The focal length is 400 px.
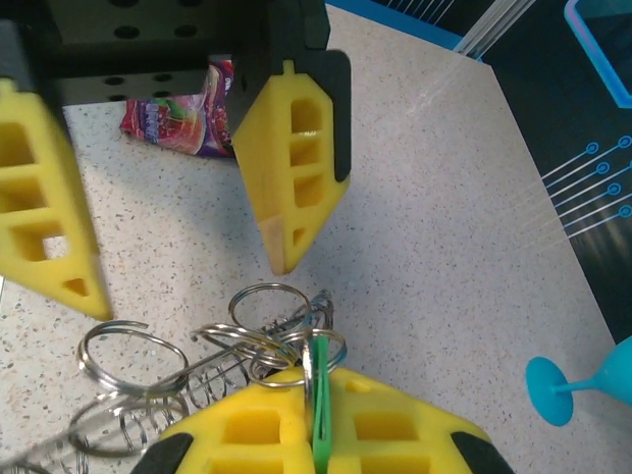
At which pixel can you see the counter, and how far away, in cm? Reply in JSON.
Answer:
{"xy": [445, 196], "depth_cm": 53.0}

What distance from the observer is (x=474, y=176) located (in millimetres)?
581

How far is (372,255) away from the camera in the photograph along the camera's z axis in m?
0.427

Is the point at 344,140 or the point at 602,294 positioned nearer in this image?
the point at 344,140

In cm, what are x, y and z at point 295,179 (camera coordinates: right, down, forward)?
(-0.6, -1.8, 12.4)

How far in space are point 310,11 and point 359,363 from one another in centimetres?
31.0

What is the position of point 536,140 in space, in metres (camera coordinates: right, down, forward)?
(0.381, -0.167, 0.686)

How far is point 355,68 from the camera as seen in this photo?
0.568 m

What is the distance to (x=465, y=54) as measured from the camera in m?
0.799

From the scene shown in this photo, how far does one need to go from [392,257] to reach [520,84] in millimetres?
504

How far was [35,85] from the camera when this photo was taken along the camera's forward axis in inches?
3.59

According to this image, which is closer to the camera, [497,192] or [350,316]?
[350,316]

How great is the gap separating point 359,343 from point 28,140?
1.058ft

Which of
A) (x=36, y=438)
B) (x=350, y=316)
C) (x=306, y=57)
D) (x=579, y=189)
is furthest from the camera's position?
(x=579, y=189)

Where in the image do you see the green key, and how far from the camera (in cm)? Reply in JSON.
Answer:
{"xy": [320, 400], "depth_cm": 6.4}

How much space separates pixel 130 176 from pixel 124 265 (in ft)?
0.273

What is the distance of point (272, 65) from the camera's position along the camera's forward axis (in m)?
0.112

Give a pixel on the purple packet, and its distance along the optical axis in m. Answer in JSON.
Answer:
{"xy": [179, 119], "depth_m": 0.371}

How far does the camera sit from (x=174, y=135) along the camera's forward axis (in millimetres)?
367

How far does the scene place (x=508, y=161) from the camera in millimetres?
644
